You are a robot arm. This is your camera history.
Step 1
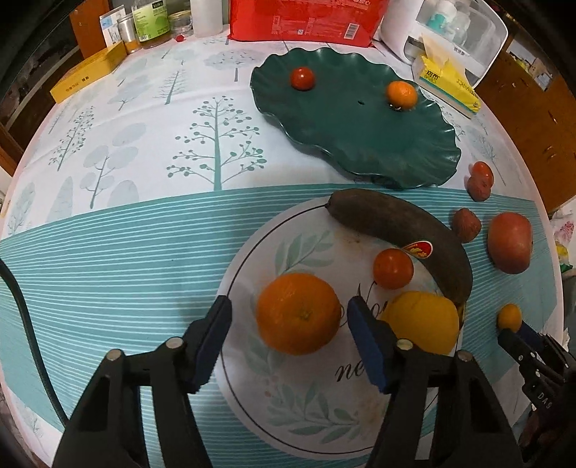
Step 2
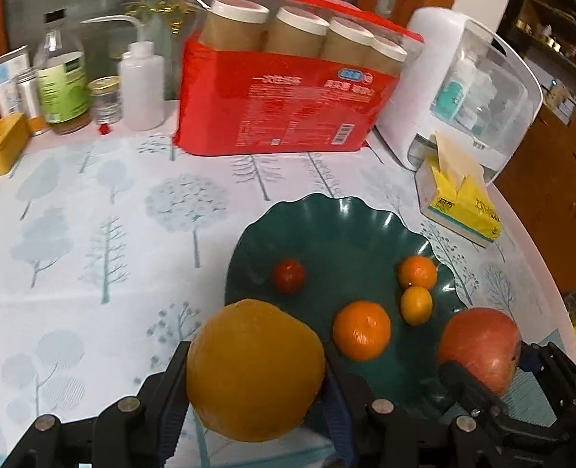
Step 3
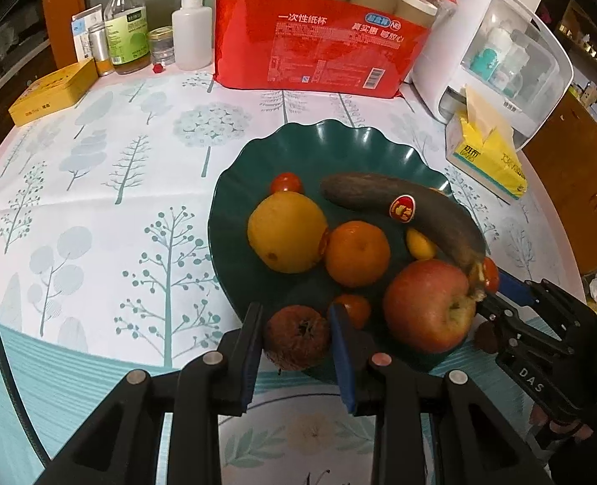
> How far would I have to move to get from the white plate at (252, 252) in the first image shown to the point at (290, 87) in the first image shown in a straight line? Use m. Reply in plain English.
I'd say 0.184 metres.
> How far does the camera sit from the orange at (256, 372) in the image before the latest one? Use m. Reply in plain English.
0.078 metres from the camera.
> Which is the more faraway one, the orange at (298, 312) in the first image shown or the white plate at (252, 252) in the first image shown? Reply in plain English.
The white plate, it's more distant.
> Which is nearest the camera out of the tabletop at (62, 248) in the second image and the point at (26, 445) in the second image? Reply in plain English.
Pretty sure it's the point at (26, 445) in the second image.
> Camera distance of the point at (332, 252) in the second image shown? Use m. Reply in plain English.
Around 0.284 metres.
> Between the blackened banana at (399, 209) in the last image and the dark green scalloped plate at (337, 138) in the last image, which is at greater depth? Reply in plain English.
Looks like the dark green scalloped plate.
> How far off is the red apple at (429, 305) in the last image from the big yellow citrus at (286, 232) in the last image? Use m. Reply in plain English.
Approximately 0.094 metres.
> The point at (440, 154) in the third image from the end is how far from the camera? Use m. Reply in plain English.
It's 0.179 metres away.
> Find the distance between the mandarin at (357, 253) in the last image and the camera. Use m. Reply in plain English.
Maybe 0.160 metres.
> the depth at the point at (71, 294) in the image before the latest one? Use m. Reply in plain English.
I'd say 0.191 metres.
